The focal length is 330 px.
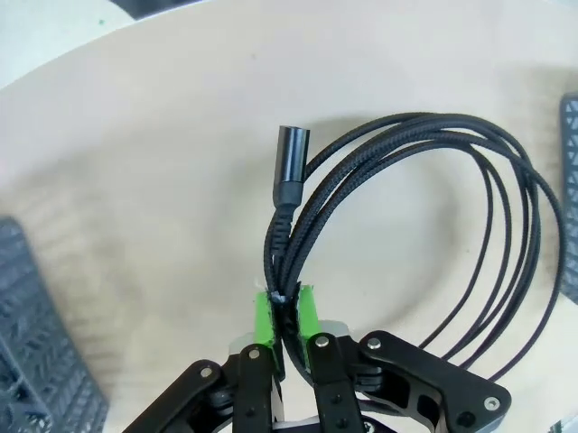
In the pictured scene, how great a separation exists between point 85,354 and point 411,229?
0.278 m

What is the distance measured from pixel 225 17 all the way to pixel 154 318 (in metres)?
0.208

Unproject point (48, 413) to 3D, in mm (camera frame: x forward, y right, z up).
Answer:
(154, -170, -135)

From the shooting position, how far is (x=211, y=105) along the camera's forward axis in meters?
0.182

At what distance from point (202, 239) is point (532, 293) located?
302mm

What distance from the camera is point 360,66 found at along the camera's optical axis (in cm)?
18.4

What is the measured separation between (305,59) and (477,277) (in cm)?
20.8

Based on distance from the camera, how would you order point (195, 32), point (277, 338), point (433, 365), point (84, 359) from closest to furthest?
1. point (433, 365)
2. point (277, 338)
3. point (195, 32)
4. point (84, 359)

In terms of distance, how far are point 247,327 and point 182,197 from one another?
0.102 meters

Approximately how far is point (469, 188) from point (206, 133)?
18.5 cm

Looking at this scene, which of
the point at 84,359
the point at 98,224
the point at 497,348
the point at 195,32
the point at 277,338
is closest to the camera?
the point at 277,338

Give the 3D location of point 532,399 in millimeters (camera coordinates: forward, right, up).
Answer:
(310, 332, -244)

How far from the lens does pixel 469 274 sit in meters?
0.235

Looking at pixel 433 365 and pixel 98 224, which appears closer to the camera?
pixel 433 365

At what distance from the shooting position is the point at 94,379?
0.229m

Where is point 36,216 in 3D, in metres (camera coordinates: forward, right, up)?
(0.187, -0.183, 0.003)

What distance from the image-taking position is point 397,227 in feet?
0.709

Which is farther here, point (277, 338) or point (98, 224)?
point (98, 224)

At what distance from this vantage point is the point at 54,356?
187 mm

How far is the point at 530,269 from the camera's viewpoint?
0.156 m

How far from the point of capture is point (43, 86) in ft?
0.535

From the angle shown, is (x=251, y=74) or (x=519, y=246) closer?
(x=251, y=74)

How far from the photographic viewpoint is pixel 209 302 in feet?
0.713
